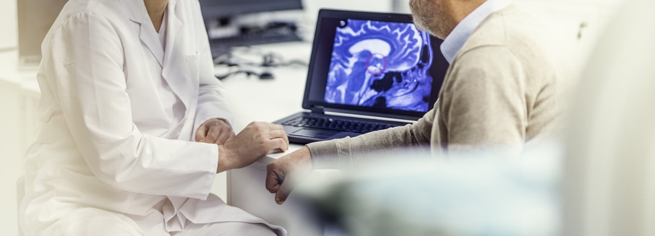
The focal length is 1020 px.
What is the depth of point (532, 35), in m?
1.92
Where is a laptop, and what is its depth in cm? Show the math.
Location: (366, 76)
Edges: (283, 125), (433, 37)
Apparent span = √((433 − 283)² + (125 − 37)²) = 174 px
Actual span ≈ 47.9 cm
Distance = focal length × actual span / apparent span = 1020 × 47.9 / 174 = 280.8 cm
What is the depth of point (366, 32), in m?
2.83
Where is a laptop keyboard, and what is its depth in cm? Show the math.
Location: (337, 125)
Edges: (282, 123), (395, 126)
Apparent span = √((395 − 282)² + (126 − 123)²) = 113 px
Actual span ≈ 31.2 cm
Distance = focal length × actual span / apparent span = 1020 × 31.2 / 113 = 281.6 cm
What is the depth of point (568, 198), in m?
1.63
